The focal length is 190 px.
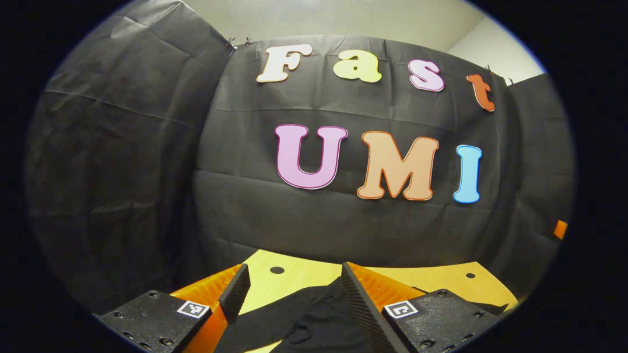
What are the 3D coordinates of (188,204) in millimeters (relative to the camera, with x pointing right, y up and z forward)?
(-612, -155, 741)

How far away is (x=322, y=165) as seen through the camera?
73.3cm

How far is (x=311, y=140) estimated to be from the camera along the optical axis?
0.75 meters

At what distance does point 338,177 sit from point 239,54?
1086 mm

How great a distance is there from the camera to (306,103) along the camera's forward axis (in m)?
0.77

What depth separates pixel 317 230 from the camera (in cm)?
72.1

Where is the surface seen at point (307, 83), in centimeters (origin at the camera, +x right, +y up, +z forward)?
(-2.4, 50.8, 77.9)

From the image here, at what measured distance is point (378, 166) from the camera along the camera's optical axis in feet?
2.27

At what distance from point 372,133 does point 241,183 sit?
1.991ft

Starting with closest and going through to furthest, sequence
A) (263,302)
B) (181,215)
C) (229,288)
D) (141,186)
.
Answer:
(229,288) < (263,302) < (141,186) < (181,215)

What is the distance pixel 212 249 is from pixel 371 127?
0.99 metres

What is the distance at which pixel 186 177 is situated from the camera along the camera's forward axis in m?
0.72

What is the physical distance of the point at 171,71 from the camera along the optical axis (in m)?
0.49

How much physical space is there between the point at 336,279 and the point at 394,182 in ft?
1.51

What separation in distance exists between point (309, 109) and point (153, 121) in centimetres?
66.6

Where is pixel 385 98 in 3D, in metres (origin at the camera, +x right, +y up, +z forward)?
(0.325, 0.388, 0.708)

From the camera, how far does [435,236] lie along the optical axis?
0.66 meters

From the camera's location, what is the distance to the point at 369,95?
722 mm

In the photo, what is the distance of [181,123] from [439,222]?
4.154 feet

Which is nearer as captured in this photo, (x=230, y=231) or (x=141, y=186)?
(x=141, y=186)

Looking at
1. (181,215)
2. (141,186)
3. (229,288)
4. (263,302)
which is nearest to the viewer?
(229,288)

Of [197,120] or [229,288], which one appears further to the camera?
[197,120]

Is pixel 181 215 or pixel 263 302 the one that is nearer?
pixel 263 302
